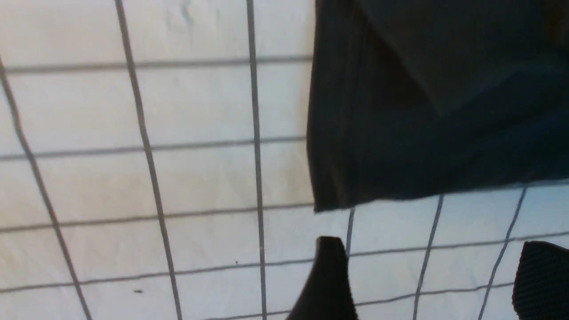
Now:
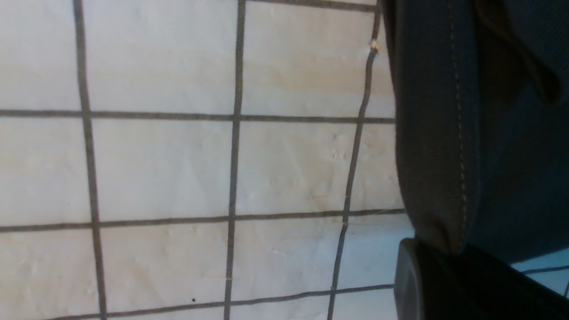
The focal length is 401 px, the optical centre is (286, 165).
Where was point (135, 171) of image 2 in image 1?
[186, 181]
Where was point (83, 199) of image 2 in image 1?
[152, 201]
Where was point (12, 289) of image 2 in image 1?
[112, 259]
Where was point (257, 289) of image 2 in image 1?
[284, 255]
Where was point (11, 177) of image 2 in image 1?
[102, 190]
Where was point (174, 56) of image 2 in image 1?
[205, 101]
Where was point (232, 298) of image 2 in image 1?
[265, 261]
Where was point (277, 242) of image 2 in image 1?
[296, 223]
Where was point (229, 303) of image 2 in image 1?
[263, 264]
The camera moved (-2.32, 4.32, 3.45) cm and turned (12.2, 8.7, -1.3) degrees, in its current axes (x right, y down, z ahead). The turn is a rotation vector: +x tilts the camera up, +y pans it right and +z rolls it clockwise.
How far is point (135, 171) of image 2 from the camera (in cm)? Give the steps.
In image 1: (186, 181)
Lens distortion: small
Without the rotation = (186, 181) rotated by (-12.2, -8.7, 1.3) degrees = (112, 269)
Parallax in y = 269 - 171 = 98 px
Pixels from centre = 269 - 165 = 104 px
Depth = (focal length * move down - pixels from centre * move ahead) / parallax = (401 * 4.32 - 104 * 3.45) / 98 = (1732.32 - 358.8) / 98 = 1373.52 / 98 = 14.0 cm
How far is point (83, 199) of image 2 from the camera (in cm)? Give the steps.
In image 1: (152, 201)
Lens distortion: small
Without the rotation = (152, 201) rotated by (-12.2, -8.7, 1.3) degrees = (70, 292)
Parallax in y = 292 - 199 = 93 px
Pixels from centre = 292 - 165 = 127 px
Depth = (focal length * move down - pixels from centre * move ahead) / parallax = (401 * 4.32 - 127 * 3.45) / 93 = (1732.32 - 438.15) / 93 = 1294.17 / 93 = 13.9 cm
